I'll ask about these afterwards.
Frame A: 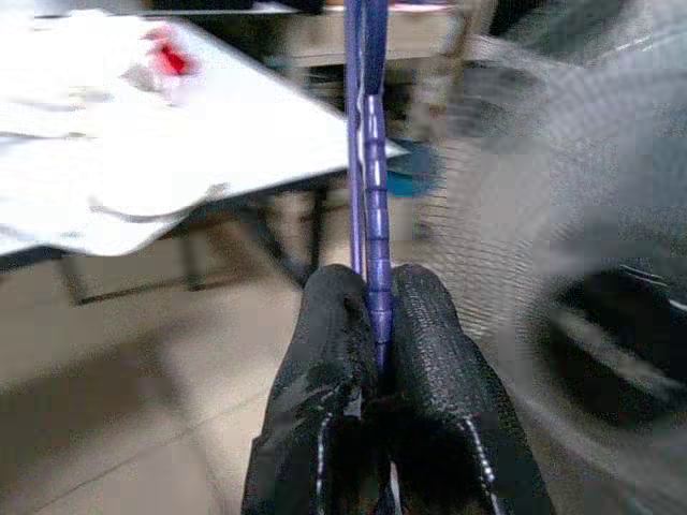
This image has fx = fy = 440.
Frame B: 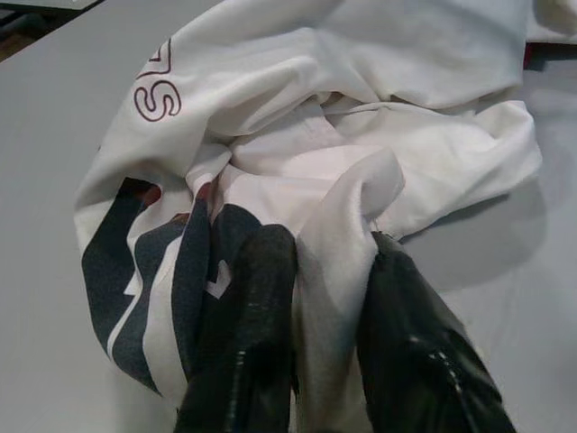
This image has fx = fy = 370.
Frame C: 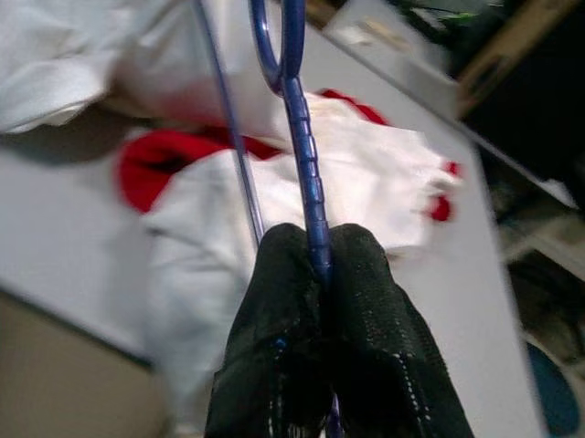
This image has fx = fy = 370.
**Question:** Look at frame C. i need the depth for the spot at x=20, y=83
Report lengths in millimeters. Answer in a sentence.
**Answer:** The camera is separated from the spot at x=20, y=83 by 256 millimeters.

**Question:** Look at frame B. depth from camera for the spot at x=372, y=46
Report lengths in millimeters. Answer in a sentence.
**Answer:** The photo places the spot at x=372, y=46 at a depth of 163 millimeters.

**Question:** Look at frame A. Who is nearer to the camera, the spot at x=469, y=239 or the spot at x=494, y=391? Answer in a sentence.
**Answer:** Weighing the spot at x=469, y=239 against the spot at x=494, y=391 for camera distance, the nearer is the spot at x=494, y=391.

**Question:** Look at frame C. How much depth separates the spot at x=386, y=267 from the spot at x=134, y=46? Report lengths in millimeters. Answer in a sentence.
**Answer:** The difference in camera distance, the spot at x=134, y=46 minus the spot at x=386, y=267, is 177 millimeters.

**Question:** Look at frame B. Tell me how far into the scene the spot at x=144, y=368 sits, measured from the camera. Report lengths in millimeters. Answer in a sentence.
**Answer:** The estimated depth of the spot at x=144, y=368 from the camera is 97 millimeters.

